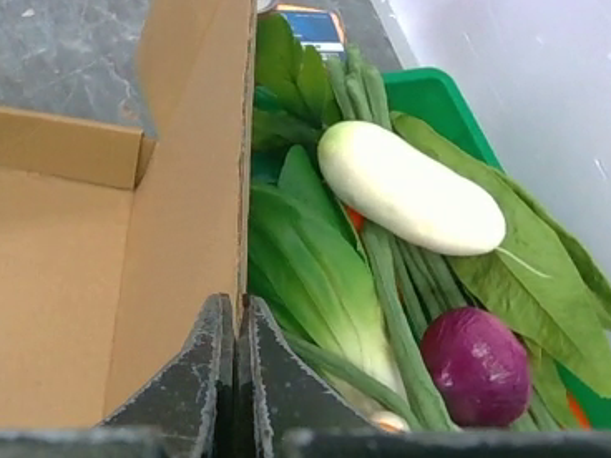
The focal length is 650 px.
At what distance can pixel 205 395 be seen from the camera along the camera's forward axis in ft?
0.291

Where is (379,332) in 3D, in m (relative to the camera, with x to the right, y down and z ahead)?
(0.045, 0.064, 0.407)

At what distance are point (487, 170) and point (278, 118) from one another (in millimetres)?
153

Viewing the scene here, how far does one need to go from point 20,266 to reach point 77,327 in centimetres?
5.7

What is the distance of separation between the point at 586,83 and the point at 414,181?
0.162m

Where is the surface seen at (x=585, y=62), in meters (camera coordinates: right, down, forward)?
(0.197, -0.118, 0.477)

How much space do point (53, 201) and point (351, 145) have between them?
210 mm

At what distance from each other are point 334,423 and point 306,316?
0.326 meters

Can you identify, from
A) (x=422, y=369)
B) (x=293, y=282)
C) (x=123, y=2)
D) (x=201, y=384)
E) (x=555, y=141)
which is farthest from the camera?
(x=123, y=2)

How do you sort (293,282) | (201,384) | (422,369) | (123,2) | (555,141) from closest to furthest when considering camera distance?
(201,384), (422,369), (293,282), (555,141), (123,2)

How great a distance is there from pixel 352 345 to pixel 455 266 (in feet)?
0.338

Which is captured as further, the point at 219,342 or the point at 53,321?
the point at 53,321

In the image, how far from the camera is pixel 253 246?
41.3 cm

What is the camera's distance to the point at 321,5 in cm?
63.1

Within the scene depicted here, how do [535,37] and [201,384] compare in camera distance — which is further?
[535,37]

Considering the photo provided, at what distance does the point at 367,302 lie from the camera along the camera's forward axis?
40.6 centimetres

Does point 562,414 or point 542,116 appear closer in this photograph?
point 562,414

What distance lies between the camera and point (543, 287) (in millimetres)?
411

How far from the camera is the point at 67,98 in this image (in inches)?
19.35

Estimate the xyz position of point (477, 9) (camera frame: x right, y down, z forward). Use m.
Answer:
(0.145, -0.187, 0.566)

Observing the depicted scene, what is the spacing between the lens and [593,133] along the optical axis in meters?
0.481

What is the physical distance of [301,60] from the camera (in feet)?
1.383

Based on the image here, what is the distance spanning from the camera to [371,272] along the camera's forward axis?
412mm
